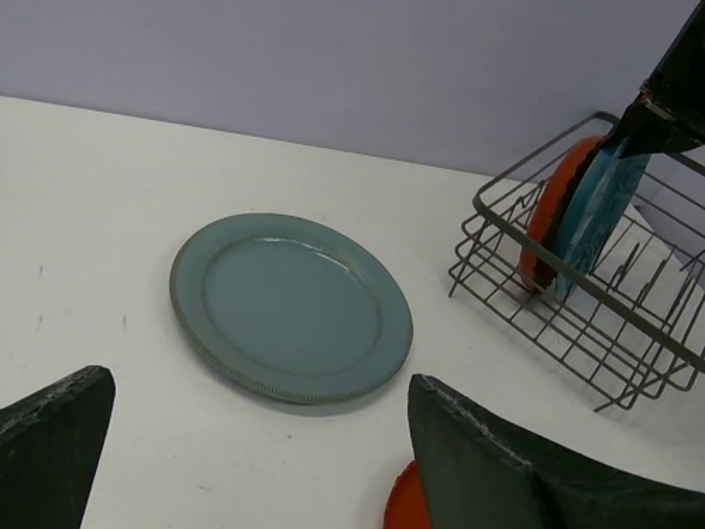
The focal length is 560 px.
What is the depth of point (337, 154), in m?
0.707
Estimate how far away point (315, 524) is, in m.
0.378
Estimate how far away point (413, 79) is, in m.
0.658
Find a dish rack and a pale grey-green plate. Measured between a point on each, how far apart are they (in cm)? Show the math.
Dish rack: at (653, 257), depth ≈ 73.6 cm
Pale grey-green plate: at (296, 313), depth ≈ 49.1 cm
Gap across the image ≈ 49.3 cm
Depth gap = 73.6 - 49.1 = 24.5 cm
Distance = sqrt(gap across the image^2 + depth gap^2) = sqrt(49.3^2 + 24.5^2) = 55.1 cm
